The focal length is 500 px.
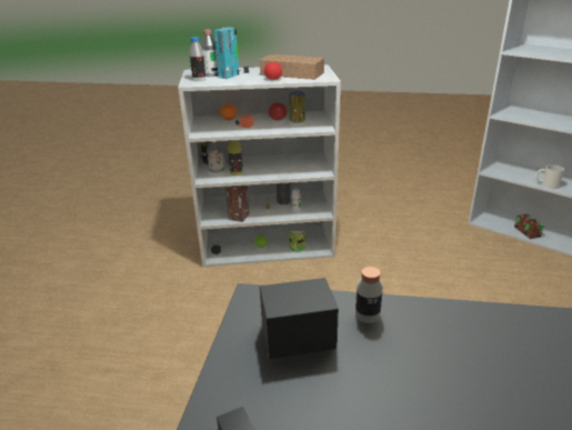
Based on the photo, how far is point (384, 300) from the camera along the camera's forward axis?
2.928 ft

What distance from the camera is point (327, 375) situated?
740mm

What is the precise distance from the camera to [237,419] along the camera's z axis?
0.64 m

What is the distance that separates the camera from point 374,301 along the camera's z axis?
0.82 meters

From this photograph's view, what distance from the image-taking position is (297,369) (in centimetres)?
75.2

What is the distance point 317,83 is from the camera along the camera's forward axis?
77.51 inches

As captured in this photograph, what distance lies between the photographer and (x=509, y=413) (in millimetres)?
665

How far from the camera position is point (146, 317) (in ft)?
6.60

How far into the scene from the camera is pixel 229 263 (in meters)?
2.32
